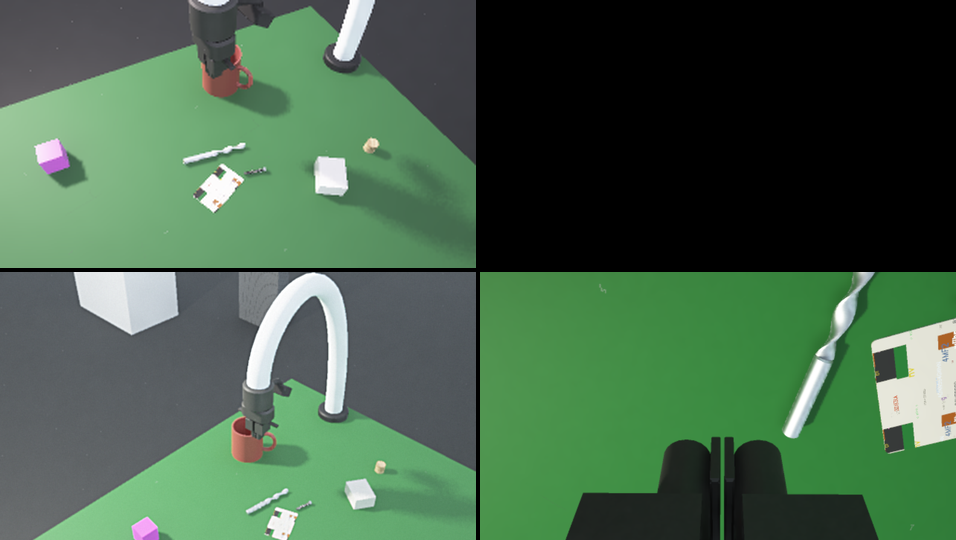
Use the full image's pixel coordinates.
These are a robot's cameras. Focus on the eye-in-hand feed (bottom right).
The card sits 206 millimetres from the gripper's fingertips.
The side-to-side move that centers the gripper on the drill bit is 57 millimetres to the right.
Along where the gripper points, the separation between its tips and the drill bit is 148 millimetres.
